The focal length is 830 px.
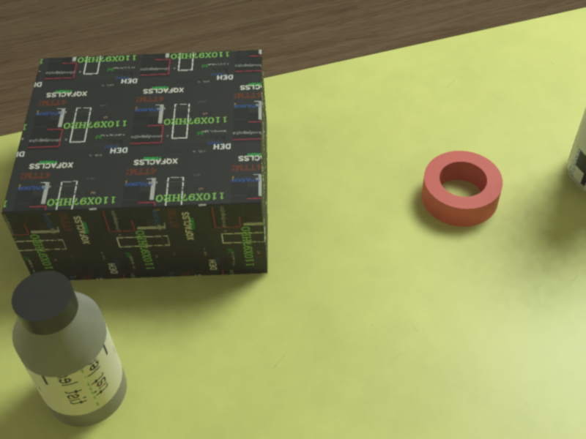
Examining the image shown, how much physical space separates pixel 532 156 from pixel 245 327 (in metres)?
0.25

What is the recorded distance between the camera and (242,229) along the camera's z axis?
0.50 meters

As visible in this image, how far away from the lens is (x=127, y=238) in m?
0.50

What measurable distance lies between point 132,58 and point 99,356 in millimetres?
225

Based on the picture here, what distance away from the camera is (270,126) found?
62.2 centimetres

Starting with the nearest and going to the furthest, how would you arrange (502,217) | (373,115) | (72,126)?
(72,126) < (502,217) < (373,115)

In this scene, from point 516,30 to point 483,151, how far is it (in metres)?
0.14

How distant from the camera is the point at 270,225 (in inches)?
22.13

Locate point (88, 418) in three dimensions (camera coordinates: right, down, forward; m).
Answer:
(-0.116, 0.112, 0.466)

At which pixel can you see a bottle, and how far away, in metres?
[67, 350], 0.418 metres

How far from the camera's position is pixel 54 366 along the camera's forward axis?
1.375 feet

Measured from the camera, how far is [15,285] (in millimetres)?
537

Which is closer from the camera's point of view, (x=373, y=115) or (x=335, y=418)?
(x=335, y=418)

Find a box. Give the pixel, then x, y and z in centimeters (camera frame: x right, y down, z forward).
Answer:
[143,167], at (-9.1, -3.2, 50.2)

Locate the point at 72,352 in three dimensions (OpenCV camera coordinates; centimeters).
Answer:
(-11.2, 6.8, 41.9)

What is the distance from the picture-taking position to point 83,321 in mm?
422

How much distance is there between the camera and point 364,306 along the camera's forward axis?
1.703ft

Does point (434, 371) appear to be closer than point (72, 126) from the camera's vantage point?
Yes

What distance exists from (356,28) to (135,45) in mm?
536
